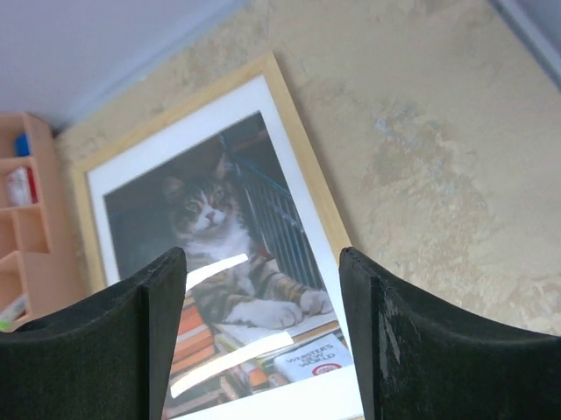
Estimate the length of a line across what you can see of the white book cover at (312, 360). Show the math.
True size ≈ 3.2 cm
Endpoints: (307, 344), (317, 375)
Size in pixels = √((317 − 307)² + (375 − 344)²) = 33 px
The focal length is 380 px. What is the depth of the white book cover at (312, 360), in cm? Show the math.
Depth = focal length × true size ÷ size in pixels = 380 × 3.2 ÷ 33 = 36.8 cm
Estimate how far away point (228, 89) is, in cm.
49.8
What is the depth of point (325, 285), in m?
0.40
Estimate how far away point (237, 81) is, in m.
0.49
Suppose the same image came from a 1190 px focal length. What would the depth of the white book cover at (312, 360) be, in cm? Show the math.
Depth = focal length × true size ÷ size in pixels = 1190 × 3.2 ÷ 33 = 115.4 cm
